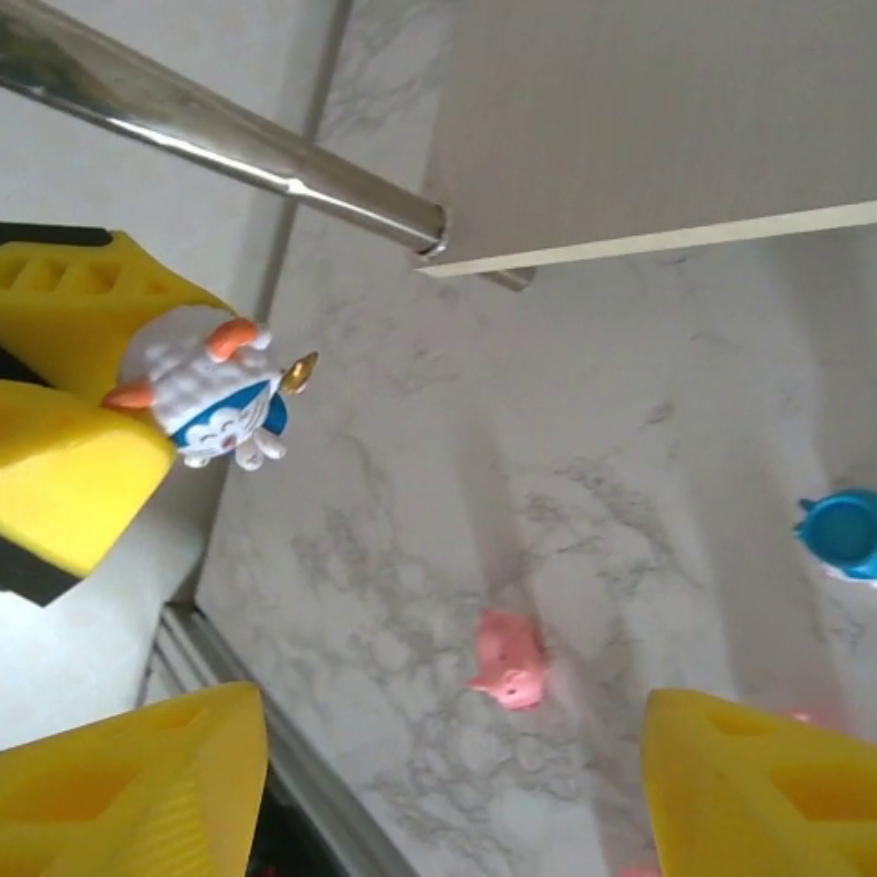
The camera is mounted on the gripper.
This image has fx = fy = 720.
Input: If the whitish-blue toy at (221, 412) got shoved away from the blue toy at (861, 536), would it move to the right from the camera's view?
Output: No
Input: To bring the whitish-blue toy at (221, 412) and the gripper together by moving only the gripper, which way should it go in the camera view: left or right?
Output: Left
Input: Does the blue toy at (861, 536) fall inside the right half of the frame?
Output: Yes
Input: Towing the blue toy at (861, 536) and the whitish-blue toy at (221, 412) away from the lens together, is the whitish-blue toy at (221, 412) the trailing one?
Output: Yes
